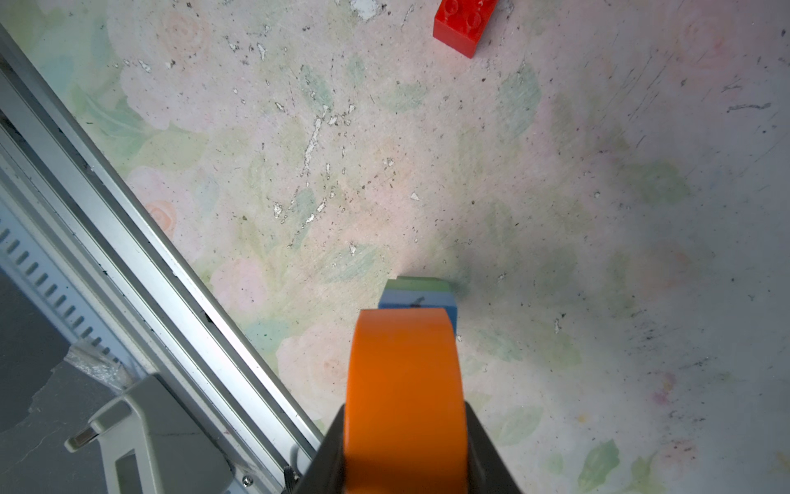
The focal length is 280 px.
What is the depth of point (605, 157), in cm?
20.8
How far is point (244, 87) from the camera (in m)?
0.211
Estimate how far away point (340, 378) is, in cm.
24.0
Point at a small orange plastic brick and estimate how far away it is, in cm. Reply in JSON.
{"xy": [404, 427], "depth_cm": 7.1}
